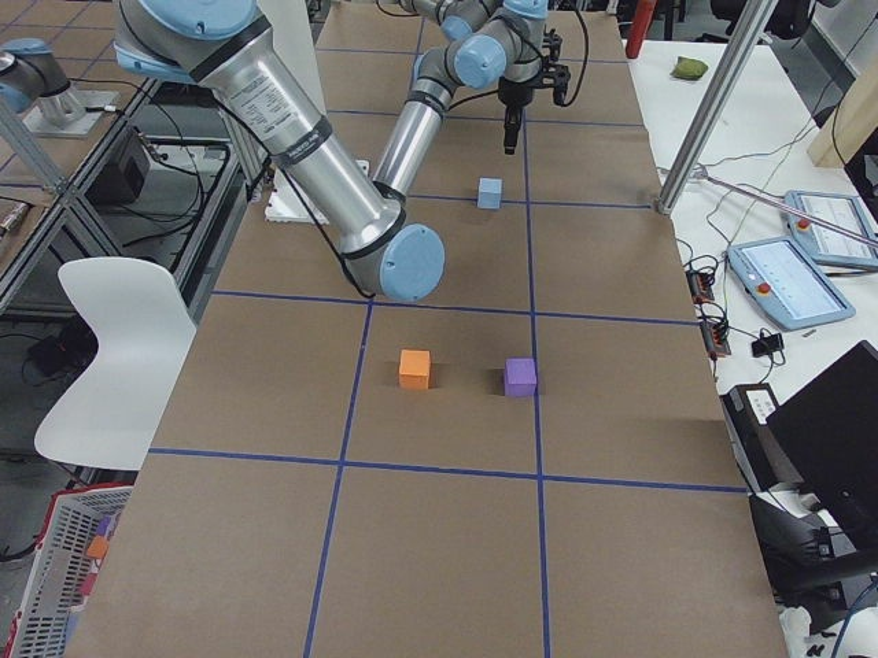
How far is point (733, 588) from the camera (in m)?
0.89
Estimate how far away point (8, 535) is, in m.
1.62
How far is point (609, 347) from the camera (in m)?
1.18
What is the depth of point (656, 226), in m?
1.40
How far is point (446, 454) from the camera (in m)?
1.03
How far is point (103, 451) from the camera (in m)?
1.44
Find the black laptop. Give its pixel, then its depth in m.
(827, 431), 0.869 m
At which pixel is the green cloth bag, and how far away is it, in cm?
(686, 67), 201.8 cm
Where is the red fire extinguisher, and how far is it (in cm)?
(641, 19), 200.5 cm
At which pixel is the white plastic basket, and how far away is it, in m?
(81, 520), 1.667 m
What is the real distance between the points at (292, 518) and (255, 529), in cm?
6.9
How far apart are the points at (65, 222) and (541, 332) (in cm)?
147.2
